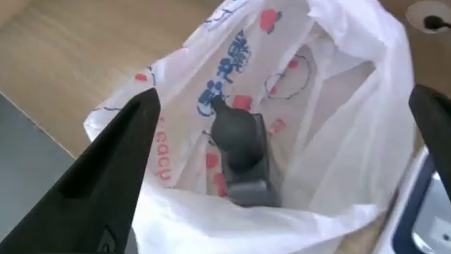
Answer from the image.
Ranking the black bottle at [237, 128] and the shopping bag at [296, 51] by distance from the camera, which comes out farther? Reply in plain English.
I'd go with the shopping bag.
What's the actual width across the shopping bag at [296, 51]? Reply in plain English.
I'd say 320 millimeters.
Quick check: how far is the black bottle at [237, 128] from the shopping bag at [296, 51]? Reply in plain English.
Roughly 210 millimeters.
